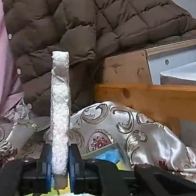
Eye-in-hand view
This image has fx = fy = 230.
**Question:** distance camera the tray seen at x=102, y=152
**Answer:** Estimated at 46.3 centimetres.

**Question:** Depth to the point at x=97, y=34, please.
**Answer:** 66.3 centimetres or so.

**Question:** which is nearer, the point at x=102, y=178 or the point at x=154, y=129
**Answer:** That's the point at x=102, y=178.

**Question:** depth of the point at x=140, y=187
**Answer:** 8.5 centimetres, roughly.

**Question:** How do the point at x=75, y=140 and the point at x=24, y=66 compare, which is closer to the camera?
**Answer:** The point at x=75, y=140 is closer to the camera.

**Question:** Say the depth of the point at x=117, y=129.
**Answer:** Estimated at 47.3 centimetres.

